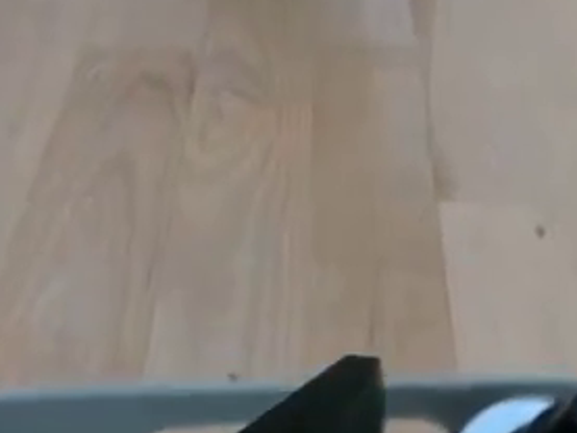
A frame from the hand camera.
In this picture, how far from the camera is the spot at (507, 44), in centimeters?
around 30.5 cm

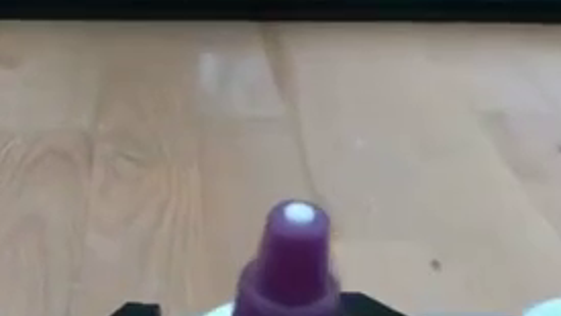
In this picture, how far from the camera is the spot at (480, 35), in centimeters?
around 43.4 cm

